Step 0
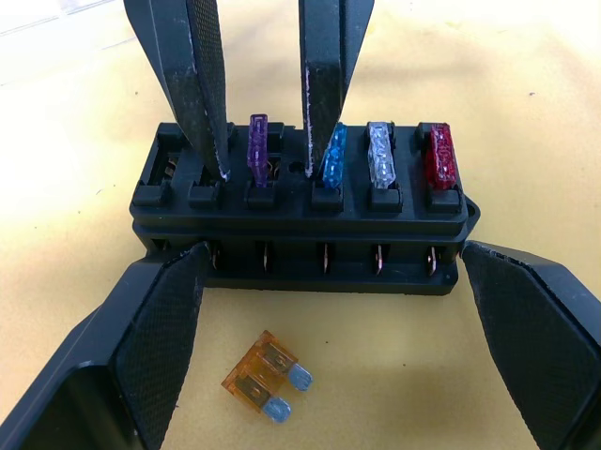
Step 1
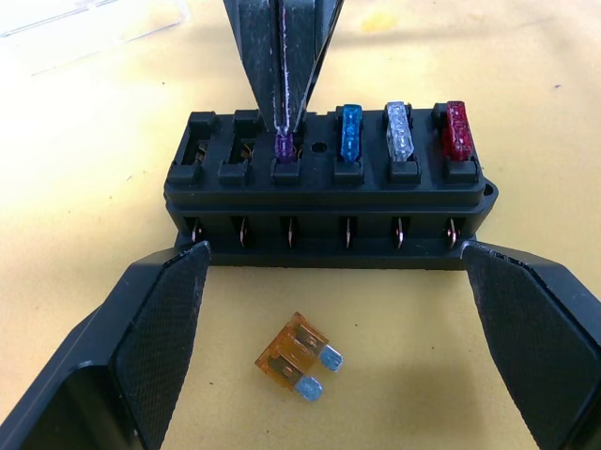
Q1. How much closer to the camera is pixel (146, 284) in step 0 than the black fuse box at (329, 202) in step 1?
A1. 3.5 cm

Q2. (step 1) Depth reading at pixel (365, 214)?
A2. 10.4 cm

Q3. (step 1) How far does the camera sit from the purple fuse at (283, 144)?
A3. 10.2 cm

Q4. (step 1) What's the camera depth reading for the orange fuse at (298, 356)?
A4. 10.3 cm

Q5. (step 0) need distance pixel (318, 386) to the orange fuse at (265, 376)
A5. 1.5 cm

